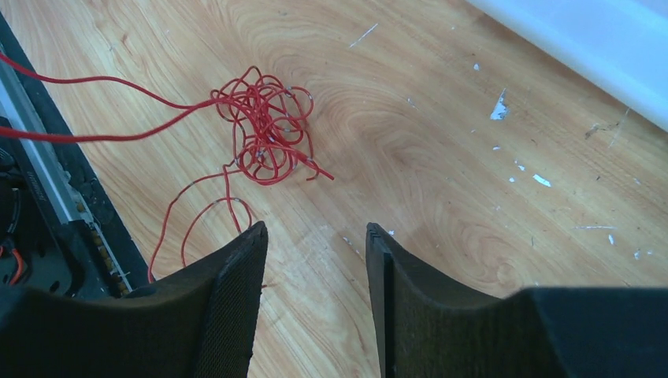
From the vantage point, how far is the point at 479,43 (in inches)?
7.41

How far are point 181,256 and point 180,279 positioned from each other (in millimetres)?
156

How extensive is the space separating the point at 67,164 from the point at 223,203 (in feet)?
0.571

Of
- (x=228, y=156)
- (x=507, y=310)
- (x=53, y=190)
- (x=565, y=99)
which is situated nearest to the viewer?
(x=507, y=310)

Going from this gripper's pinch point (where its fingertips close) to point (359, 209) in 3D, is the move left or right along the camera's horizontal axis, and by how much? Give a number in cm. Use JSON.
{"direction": "right", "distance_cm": 2.2}

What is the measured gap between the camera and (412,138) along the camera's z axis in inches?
7.50

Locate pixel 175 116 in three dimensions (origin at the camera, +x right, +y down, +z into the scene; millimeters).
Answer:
(-115, -52, 250)

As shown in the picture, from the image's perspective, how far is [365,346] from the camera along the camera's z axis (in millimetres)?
179

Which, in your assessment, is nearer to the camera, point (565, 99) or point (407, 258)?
point (407, 258)

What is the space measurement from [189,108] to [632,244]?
0.271 m

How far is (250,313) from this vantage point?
114 millimetres

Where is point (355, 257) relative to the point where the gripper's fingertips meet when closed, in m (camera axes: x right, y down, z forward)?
(0.020, 0.020, 0.040)

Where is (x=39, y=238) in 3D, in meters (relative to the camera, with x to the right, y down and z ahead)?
(-0.225, 0.040, 0.260)

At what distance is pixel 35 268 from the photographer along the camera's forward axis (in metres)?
0.256

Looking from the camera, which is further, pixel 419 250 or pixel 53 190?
pixel 53 190

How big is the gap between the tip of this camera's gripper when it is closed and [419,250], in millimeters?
62

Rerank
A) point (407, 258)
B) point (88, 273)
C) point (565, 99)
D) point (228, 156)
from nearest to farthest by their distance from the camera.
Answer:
1. point (407, 258)
2. point (565, 99)
3. point (228, 156)
4. point (88, 273)

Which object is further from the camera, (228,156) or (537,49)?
(228,156)

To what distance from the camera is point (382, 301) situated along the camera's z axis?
10.0 centimetres

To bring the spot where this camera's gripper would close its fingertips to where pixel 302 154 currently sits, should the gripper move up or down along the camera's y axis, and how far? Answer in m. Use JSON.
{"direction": "up", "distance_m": 0.039}

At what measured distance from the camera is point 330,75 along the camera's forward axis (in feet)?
0.704

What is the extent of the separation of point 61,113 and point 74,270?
0.142m

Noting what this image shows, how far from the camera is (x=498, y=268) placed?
166 mm

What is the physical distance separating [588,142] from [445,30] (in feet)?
0.317

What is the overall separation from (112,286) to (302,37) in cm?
22.6

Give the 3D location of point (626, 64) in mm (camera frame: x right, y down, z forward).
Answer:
(118, -49, 133)

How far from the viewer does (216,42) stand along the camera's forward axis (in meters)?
0.250
